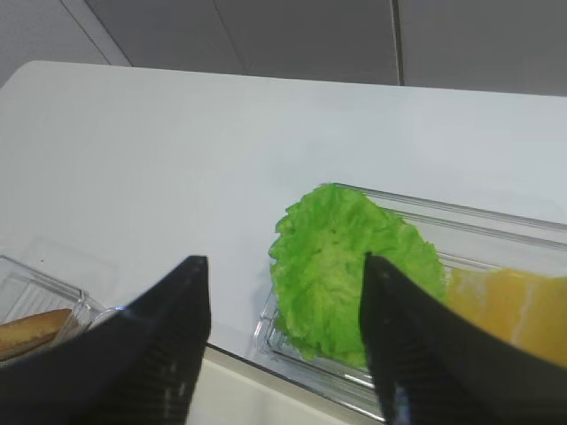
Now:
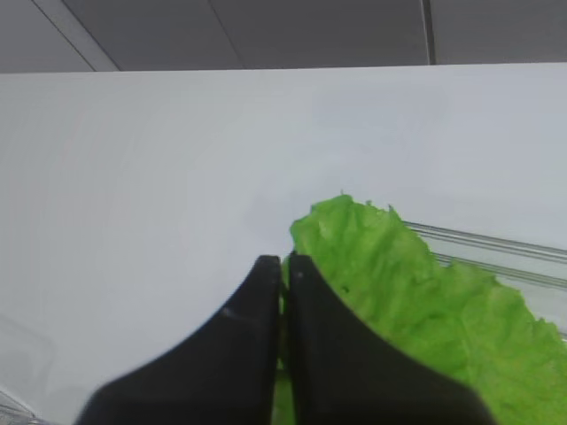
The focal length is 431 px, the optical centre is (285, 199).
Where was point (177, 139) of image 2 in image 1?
[200, 126]
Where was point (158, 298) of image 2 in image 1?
[192, 237]
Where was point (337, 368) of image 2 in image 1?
on the gripper
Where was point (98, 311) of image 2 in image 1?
[149, 245]
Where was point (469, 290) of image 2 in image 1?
[387, 224]
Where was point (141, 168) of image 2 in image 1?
[173, 147]
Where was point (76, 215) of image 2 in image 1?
[124, 180]
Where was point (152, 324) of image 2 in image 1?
[189, 253]
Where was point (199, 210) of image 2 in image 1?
[220, 179]
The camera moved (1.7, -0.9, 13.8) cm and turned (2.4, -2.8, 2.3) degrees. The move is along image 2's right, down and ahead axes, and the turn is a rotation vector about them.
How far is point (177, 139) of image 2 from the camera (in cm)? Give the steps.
Match in image 1: (200, 126)
Lens distortion: small
Corrected for the turn = (200, 126) rotated by (-2.4, 2.8, -2.3) degrees = (220, 148)
Disparity in x = 220 - 177 = 43 px
Pixels from centre = 220 - 285 = -65 px
Depth = (focal length · move right - pixels from centre · move ahead) / disparity = (431 · 1.7 - (-65) · 13.8) / 43 = (732.7 - (-897)) / 43 = 1629.7 / 43 = 37.9 cm
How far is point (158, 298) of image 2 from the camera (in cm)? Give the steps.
Match in image 1: (192, 237)
Lens distortion: small
Corrected for the turn = (192, 237) rotated by (-2.4, 2.8, -2.3) degrees = (215, 258)
Disparity in x = 215 - 158 = 57 px
Pixels from centre = 215 - 285 = -70 px
Depth = (focal length · move right - pixels from centre · move ahead) / disparity = (431 · 1.7 - (-70) · 13.8) / 57 = (732.7 - (-966)) / 57 = 1698.7 / 57 = 29.8 cm
